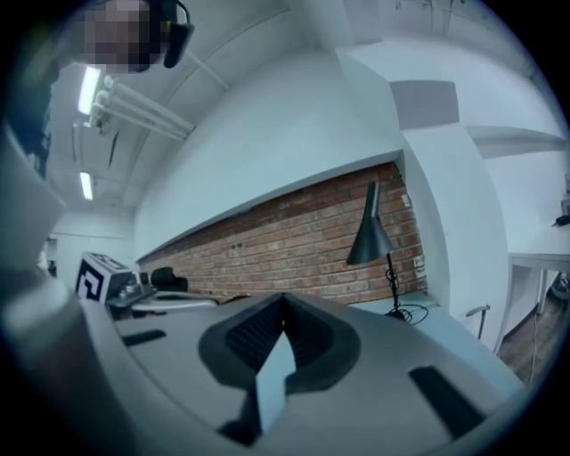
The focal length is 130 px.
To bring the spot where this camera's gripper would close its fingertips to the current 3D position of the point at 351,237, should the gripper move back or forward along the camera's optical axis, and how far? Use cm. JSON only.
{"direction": "forward", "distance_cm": 51.3}

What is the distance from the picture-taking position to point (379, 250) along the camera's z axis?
31.5cm

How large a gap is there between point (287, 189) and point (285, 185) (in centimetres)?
4.1

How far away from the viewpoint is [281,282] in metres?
0.751

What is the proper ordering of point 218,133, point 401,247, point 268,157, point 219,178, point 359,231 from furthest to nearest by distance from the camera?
point 218,133 > point 219,178 > point 268,157 > point 401,247 > point 359,231

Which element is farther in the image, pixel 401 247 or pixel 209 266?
pixel 209 266

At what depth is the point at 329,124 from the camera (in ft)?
1.864

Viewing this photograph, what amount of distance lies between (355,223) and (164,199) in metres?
2.084

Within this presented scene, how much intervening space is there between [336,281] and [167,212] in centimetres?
180.3

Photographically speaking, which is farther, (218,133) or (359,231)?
(218,133)

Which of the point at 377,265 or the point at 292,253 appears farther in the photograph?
the point at 292,253

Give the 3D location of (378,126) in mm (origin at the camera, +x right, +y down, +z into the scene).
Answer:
(442, -490, 468)

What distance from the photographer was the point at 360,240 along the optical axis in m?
0.366

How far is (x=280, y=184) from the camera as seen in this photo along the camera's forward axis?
65.3 centimetres

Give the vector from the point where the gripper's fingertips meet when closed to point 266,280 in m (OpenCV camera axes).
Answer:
(-0.114, 0.271, 0.686)

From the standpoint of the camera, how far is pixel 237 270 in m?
0.897

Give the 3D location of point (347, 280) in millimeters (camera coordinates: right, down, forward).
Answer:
(306, 261, 607)

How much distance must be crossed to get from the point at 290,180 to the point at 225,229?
0.643 metres

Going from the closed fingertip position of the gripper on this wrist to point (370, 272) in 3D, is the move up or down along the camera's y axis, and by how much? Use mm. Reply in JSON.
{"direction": "down", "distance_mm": 161}

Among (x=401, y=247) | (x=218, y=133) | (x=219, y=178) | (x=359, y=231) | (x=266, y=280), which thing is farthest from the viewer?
(x=218, y=133)

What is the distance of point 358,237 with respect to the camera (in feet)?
1.243

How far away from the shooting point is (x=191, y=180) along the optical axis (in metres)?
1.059

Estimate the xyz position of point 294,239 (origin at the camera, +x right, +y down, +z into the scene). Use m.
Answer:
(0.045, 0.059, 0.742)

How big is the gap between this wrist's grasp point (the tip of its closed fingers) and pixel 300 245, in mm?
625

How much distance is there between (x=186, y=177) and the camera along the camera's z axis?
1.111m

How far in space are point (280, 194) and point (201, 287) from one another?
111.7cm

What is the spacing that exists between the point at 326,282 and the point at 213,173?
1.071 m
